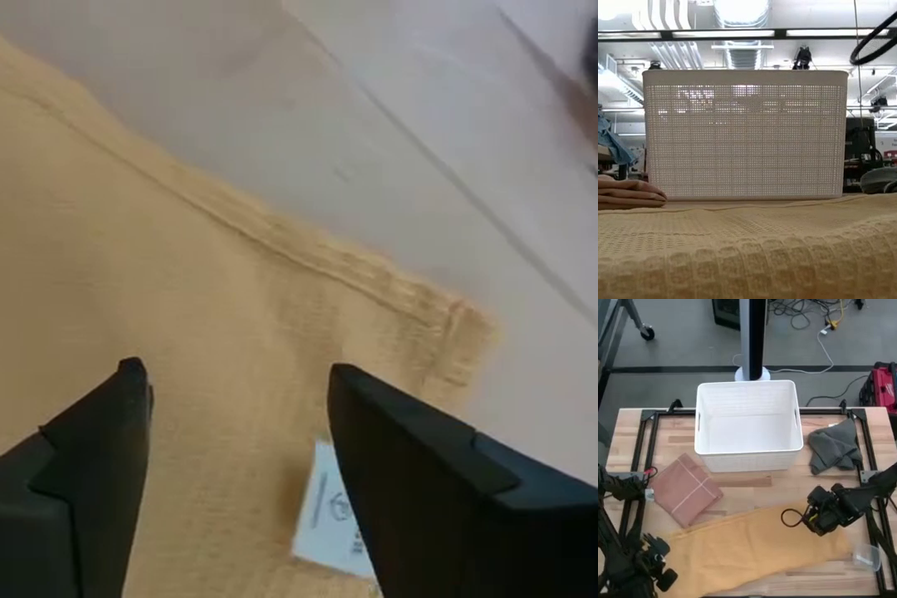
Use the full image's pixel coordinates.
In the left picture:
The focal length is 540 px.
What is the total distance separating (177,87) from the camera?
0.149m

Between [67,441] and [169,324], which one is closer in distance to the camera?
[67,441]

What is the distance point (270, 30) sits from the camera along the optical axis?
0.512ft

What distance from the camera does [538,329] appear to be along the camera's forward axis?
17.0 centimetres

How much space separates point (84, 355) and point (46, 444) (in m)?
0.078

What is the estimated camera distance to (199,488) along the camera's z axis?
0.476ft

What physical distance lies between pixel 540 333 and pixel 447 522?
0.114 meters

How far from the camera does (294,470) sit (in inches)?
5.96

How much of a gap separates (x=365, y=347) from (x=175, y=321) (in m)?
0.054

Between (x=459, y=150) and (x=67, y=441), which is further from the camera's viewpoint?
(x=459, y=150)

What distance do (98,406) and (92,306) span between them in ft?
0.223

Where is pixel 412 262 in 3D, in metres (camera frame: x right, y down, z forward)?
(0.032, -0.010, 0.162)

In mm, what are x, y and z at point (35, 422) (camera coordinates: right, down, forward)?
(-71, 34, 136)

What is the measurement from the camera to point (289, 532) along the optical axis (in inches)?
5.91

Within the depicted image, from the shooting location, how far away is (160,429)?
5.65 inches

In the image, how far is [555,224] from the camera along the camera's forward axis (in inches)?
6.79

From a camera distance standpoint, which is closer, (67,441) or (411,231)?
(67,441)
